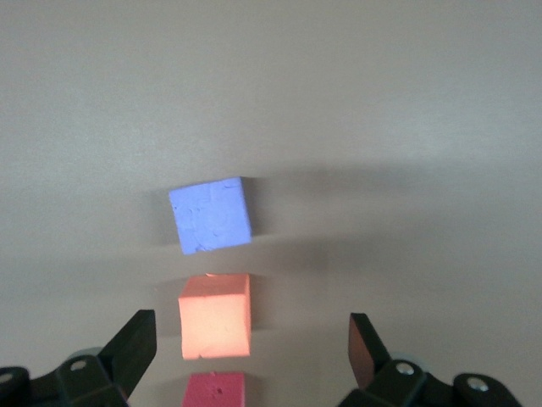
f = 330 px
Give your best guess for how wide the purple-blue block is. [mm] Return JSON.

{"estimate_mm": 62}

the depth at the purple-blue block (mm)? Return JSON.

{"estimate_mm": 287}

